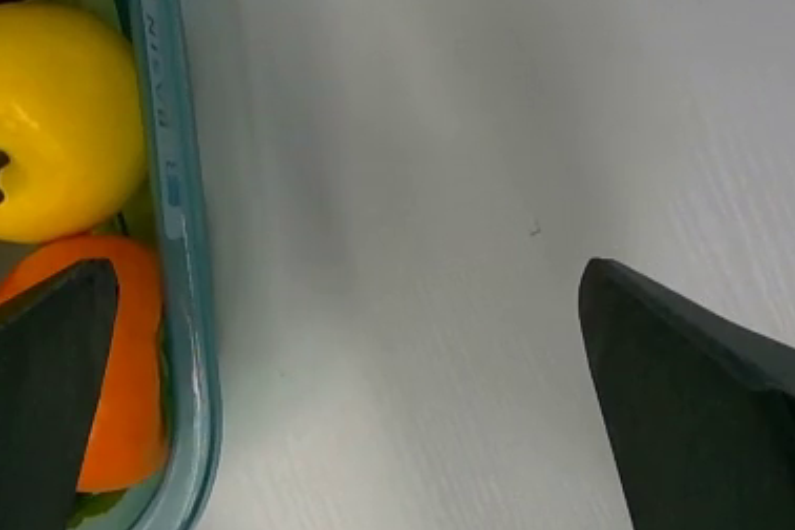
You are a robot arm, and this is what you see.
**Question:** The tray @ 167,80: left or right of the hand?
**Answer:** left

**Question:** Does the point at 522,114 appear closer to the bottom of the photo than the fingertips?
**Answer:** No.

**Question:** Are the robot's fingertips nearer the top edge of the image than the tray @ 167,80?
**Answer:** No.

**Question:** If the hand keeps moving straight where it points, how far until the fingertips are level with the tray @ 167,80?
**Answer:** 10.6cm forward.

